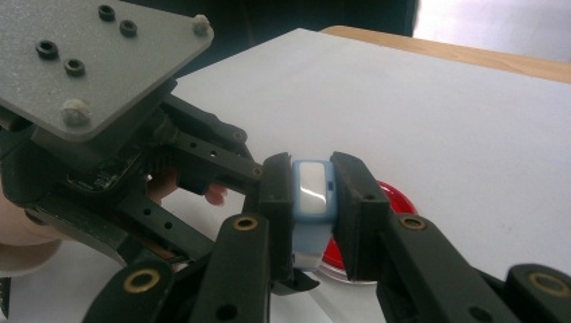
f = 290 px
(1) How do the spot at <217, 139> and the spot at <410, 151> compare, which is closer to the camera?
Solution: The spot at <217, 139>.
(2) Compute the depth of the spot at <428, 230> in camera coordinates.
Solution: 6.7 cm.
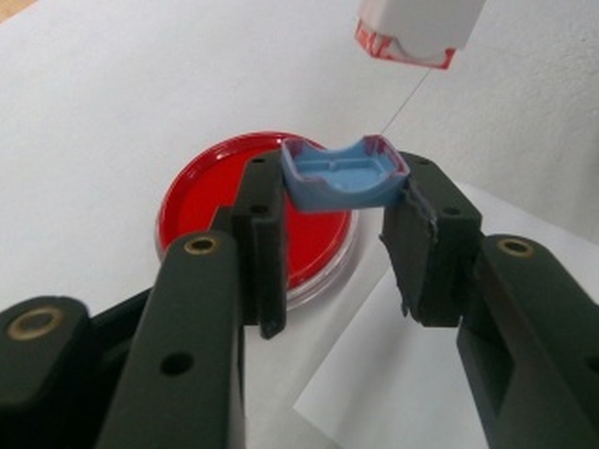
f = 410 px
(3) How do the spot at <2, 345> and the spot at <375, 182> compare, which is closer to the camera?
Solution: The spot at <2, 345>.
(4) Compute the depth of the spot at <193, 105> in camera coordinates.
Solution: 21.8 cm.
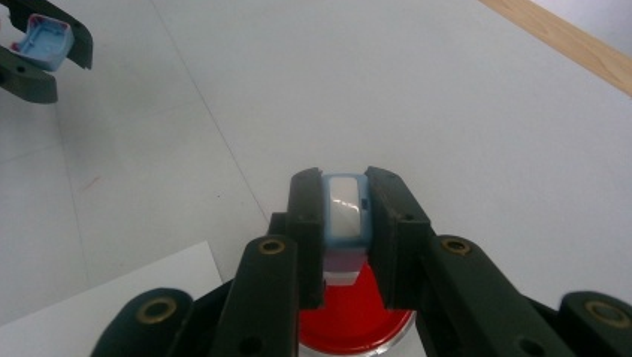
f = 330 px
(5) How do the spot at <354, 239> and the spot at <499, 254> compare, which is closer to the camera?
Solution: The spot at <354, 239>.
(6) Compute the depth of the spot at <183, 218> in camera coordinates.
Solution: 18.0 cm.
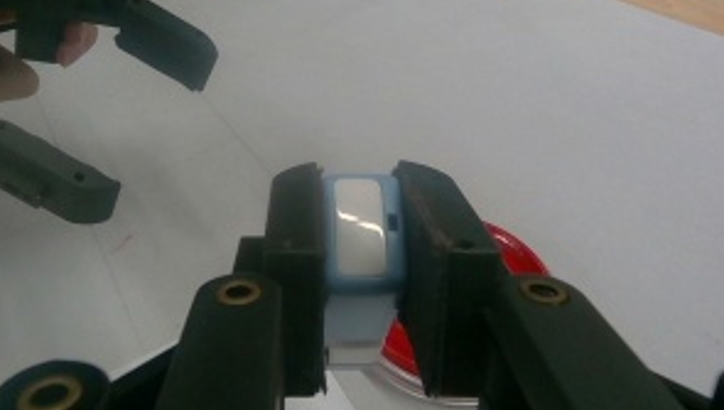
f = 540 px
(7) How do the spot at <99, 187> and the spot at <101, 273> compare, which is closer to the camera?
Solution: The spot at <99, 187>.
(8) Compute the depth of the spot at <241, 322> in camera coordinates.
Solution: 6.3 cm.
